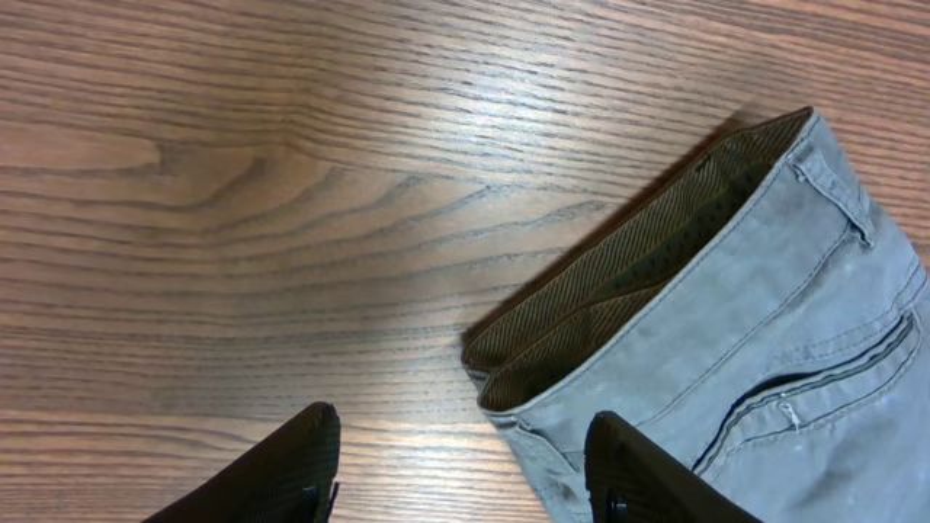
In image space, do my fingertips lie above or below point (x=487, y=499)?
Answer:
above
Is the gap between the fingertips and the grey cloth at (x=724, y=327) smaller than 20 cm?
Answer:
yes
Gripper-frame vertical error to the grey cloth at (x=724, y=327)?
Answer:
5.1 cm down
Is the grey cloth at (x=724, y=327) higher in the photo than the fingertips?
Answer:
yes
